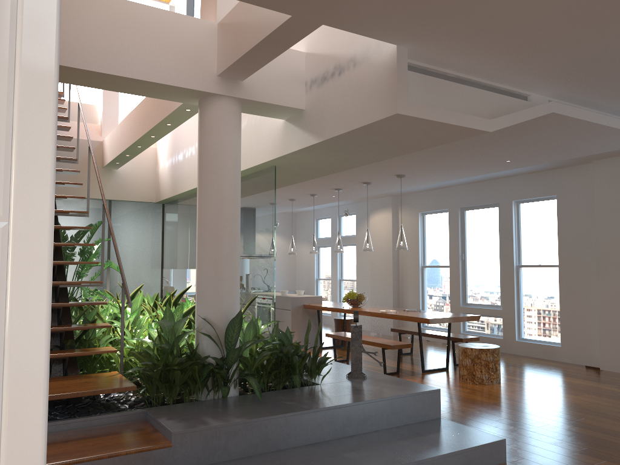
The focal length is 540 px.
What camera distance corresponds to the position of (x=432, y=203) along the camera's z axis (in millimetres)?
9705

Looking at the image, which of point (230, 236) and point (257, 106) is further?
point (257, 106)

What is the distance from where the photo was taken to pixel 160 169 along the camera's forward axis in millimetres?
7787

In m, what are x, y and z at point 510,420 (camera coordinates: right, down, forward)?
(1.71, 1.60, 4.58)

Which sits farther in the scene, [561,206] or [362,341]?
[561,206]

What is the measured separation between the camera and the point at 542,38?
3306 millimetres

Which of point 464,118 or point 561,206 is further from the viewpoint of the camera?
point 561,206

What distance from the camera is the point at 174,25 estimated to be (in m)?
3.81

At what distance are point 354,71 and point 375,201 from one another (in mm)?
7217

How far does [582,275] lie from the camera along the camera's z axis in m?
7.26

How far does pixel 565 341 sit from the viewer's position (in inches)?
292

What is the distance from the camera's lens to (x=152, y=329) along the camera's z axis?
4.21 m

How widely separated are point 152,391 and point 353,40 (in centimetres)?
279

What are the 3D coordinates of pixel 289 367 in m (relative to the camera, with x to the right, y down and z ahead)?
(-0.16, 1.07, 4.23)

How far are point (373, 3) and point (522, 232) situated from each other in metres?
6.20

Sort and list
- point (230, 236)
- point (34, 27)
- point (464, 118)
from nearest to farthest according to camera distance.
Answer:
point (34, 27)
point (464, 118)
point (230, 236)

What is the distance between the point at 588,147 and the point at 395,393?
3.37m

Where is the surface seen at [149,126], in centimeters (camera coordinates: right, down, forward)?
(-165, -109, 552)

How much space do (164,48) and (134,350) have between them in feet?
7.70

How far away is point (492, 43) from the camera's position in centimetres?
338

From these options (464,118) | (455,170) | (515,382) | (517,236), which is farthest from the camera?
(517,236)

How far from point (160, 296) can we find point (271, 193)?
3.69 metres

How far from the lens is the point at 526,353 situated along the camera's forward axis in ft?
26.1
